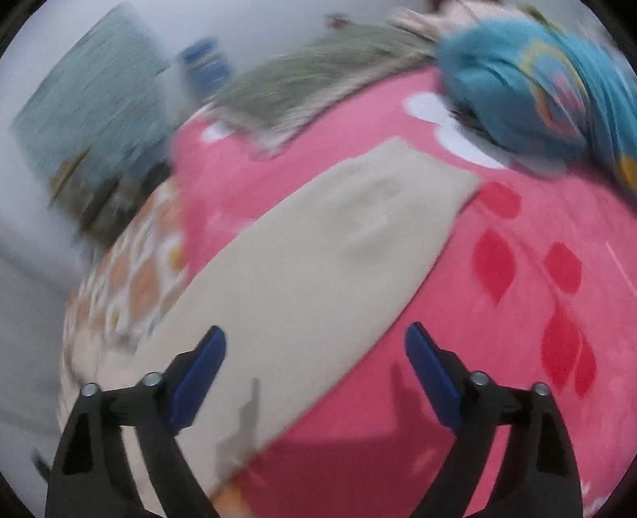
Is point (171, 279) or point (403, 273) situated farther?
point (171, 279)

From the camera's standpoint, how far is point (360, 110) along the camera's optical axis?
0.338 meters

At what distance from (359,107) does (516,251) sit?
31.3 centimetres

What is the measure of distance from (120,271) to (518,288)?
0.617 metres

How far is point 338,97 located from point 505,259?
360mm

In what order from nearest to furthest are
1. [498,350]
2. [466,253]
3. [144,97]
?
[498,350]
[466,253]
[144,97]

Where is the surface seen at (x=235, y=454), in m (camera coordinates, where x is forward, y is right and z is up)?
(0.143, -0.064, -0.151)

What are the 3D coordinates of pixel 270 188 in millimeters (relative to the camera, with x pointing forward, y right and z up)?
(286, -56, 83)

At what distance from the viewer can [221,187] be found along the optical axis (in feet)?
1.044

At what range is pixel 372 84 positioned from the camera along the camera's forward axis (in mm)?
385

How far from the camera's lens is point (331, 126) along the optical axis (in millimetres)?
328

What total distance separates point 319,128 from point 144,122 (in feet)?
5.766

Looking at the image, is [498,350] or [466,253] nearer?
[498,350]

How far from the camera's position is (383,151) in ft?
0.777

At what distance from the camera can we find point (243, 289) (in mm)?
201

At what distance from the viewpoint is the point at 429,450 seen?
0.113 meters

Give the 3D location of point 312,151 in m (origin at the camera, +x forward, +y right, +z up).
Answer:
(0.305, -0.007, 0.139)

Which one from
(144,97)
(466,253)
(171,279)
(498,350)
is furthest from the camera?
(144,97)

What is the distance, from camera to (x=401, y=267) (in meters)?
0.177

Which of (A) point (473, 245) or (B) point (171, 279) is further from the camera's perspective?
(B) point (171, 279)

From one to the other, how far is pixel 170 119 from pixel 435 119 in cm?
184.6

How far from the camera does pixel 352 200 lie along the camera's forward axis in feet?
0.695

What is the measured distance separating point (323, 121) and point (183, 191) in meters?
0.263
